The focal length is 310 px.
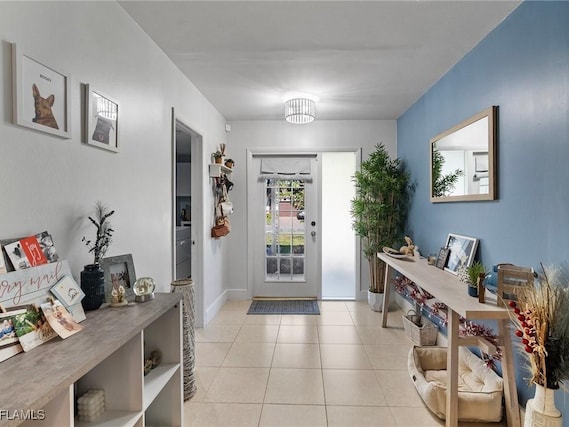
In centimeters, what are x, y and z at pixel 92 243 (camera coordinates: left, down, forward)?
(98, 15, 161)

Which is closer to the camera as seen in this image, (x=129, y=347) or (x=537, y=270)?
(x=129, y=347)

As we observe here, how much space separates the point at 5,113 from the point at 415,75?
9.40 feet

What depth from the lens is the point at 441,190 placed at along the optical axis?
2.80 metres

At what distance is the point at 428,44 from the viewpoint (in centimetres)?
221

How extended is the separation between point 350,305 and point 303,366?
1.74 meters

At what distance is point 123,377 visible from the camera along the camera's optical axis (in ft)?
4.32

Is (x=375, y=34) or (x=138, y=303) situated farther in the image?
(x=375, y=34)

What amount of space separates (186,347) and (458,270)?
6.88 ft

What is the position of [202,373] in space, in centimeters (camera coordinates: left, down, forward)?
(63, 125, 242)

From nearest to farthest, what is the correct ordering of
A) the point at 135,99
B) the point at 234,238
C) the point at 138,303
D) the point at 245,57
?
1. the point at 138,303
2. the point at 135,99
3. the point at 245,57
4. the point at 234,238

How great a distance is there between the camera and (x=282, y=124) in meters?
4.23

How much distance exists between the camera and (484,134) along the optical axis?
6.91 ft

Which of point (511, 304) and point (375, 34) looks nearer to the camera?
point (511, 304)

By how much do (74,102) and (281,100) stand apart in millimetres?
2238

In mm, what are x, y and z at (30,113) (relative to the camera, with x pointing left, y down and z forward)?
(969, -382, 1216)

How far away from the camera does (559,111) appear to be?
1484mm

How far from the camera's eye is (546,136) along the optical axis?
61.9 inches

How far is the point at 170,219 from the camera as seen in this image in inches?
98.7

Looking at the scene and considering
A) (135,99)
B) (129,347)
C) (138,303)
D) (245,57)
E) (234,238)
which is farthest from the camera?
(234,238)

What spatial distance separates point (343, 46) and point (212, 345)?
9.11 ft

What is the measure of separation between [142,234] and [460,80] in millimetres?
2710

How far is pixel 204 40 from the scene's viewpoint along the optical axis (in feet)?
7.23
